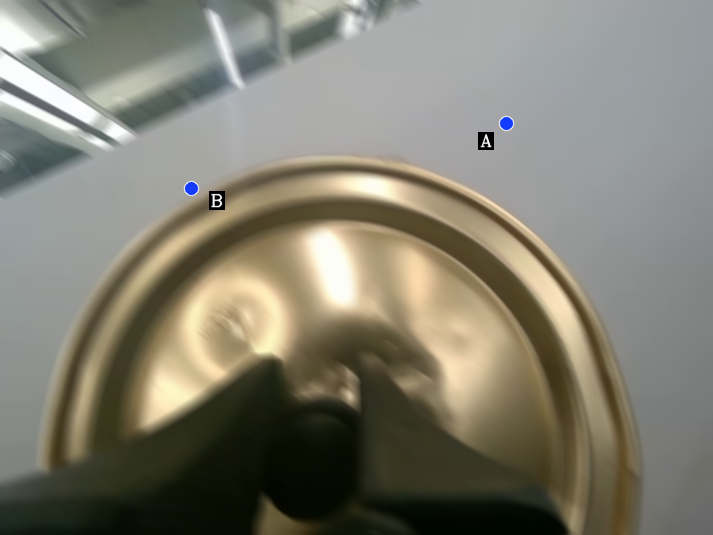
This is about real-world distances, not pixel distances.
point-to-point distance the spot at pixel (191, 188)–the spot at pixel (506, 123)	200 millimetres
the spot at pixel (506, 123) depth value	278 millimetres
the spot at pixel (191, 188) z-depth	255 millimetres
